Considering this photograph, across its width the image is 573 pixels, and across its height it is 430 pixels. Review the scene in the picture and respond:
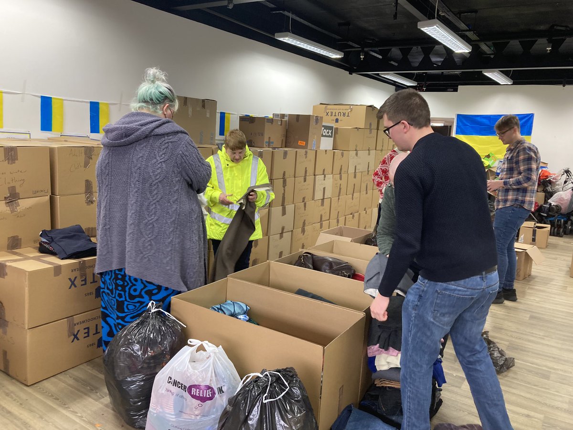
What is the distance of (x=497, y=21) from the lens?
579cm

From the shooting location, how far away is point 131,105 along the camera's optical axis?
185cm

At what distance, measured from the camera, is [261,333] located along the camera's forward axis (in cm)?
161

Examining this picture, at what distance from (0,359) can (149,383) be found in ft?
3.43

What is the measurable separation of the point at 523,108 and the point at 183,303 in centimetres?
940

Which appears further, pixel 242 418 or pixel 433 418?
pixel 433 418

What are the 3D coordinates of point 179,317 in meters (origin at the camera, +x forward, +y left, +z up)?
(1.85, 0.46, -0.45)

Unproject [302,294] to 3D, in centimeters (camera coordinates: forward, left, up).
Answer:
(219, -8, -41)

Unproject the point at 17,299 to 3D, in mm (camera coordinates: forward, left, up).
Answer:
(2078, 1316, -415)

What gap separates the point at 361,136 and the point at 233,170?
3.26 metres

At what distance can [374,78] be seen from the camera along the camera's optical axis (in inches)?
356

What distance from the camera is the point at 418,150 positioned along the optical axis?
4.63ft

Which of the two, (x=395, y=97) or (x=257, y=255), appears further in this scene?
(x=257, y=255)

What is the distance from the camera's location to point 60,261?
2.22 m

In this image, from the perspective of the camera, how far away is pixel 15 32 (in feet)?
10.1

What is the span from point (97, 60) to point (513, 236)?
384cm

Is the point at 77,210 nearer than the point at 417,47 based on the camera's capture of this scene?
Yes

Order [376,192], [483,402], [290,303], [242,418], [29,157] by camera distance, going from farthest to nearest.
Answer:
[376,192], [29,157], [290,303], [483,402], [242,418]

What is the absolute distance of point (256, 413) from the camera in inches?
51.0

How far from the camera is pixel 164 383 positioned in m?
1.52

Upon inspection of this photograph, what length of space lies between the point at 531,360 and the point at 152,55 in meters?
4.07

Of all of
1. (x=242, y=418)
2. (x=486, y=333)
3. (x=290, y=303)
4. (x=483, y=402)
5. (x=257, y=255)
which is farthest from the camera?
(x=257, y=255)

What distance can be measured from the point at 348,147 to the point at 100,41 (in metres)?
3.10
